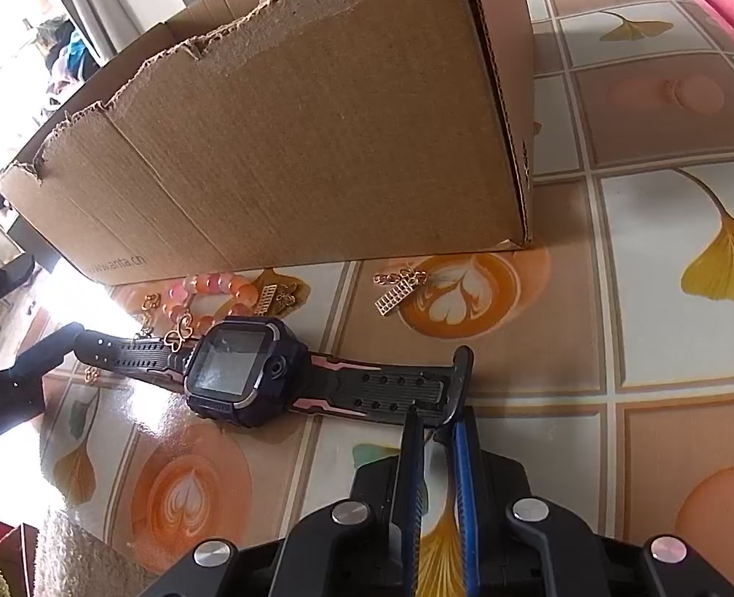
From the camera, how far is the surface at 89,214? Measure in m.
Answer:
0.208
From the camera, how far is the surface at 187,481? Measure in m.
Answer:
0.157
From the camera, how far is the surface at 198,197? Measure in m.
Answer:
0.175
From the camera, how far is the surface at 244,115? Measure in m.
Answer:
0.134
